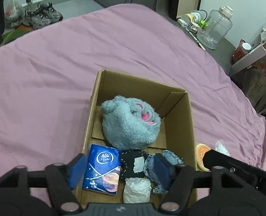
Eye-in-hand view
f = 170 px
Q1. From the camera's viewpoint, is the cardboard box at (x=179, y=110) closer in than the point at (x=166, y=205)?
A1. no

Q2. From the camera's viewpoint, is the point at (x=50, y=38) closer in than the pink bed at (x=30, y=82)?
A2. no

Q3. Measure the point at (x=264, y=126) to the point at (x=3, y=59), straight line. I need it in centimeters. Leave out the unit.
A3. 87.3

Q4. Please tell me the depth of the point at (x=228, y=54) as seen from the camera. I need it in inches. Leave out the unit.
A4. 30.7

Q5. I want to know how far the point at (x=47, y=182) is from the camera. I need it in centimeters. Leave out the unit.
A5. 7.2

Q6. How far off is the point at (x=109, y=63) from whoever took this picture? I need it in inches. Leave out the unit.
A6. 15.7

